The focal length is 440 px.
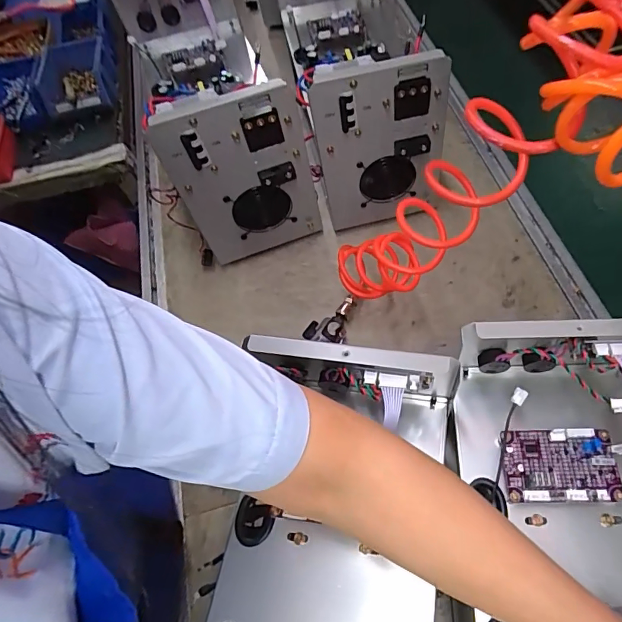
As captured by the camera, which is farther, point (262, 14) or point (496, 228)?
point (262, 14)

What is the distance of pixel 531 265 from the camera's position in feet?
2.234

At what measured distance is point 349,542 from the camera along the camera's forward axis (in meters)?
0.376

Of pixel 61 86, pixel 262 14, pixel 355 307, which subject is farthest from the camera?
pixel 262 14

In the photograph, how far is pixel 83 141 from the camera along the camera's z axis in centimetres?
98.5

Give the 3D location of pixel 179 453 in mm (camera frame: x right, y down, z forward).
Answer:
(-62, 70, 226)

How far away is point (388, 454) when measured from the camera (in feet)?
0.854

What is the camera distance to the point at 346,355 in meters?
0.348

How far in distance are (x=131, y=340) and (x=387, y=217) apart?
1.926 ft

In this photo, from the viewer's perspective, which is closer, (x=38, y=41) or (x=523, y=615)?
(x=523, y=615)

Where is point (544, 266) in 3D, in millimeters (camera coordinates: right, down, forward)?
(377, -71, 673)

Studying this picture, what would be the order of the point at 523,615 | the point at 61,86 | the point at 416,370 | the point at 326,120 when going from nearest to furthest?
the point at 523,615
the point at 416,370
the point at 326,120
the point at 61,86

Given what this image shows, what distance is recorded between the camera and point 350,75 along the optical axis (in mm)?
536

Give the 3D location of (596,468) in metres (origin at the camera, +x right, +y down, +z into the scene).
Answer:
(0.242, 0.133, 0.344)

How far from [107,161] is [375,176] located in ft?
1.833

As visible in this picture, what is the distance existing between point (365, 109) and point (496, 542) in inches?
20.12

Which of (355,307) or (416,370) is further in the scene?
(355,307)

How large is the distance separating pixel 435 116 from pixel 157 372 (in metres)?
0.526

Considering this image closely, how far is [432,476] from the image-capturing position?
0.260 m

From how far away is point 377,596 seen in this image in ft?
1.154

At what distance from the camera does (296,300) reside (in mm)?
731

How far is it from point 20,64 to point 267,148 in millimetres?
813

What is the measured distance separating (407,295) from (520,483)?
1.212 feet
